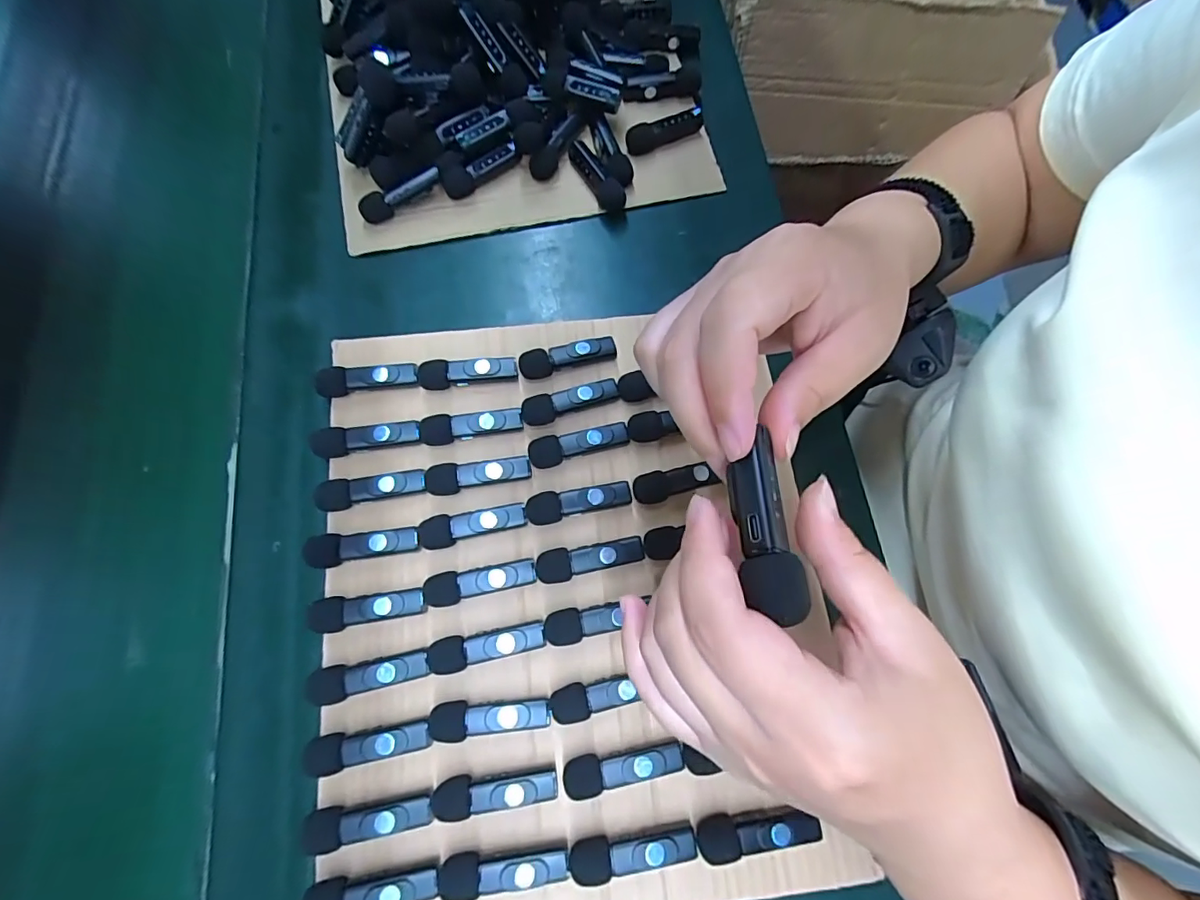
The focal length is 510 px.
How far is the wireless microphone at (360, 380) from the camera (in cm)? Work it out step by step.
Edges: (315, 384), (417, 370)
Real size across the line of sight ≈ 6.8 cm
Apparent size = √((417 − 315)² + (384 − 370)²) = 103 px
Depth = focal length × real size / apparent size = 510 × 6.8 / 103 = 33.7 cm
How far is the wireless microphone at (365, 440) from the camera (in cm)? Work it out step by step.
Edges: (310, 445), (419, 426)
Real size across the line of sight ≈ 7.1 cm
Apparent size = √((419 − 310)² + (445 − 426)²) = 111 px
Depth = focal length × real size / apparent size = 510 × 7.1 / 111 = 32.6 cm
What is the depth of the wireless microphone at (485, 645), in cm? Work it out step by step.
Edges: (426, 660), (543, 637)
Real size across the line of sight ≈ 6.9 cm
Apparent size = √((543 − 426)² + (660 − 637)²) = 119 px
Depth = focal length × real size / apparent size = 510 × 6.9 / 119 = 29.6 cm
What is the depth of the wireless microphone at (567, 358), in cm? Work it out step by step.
Edges: (518, 368), (615, 344)
Real size across the line of sight ≈ 6.8 cm
Apparent size = √((615 − 518)² + (368 − 344)²) = 100 px
Depth = focal length × real size / apparent size = 510 × 6.8 / 100 = 34.7 cm
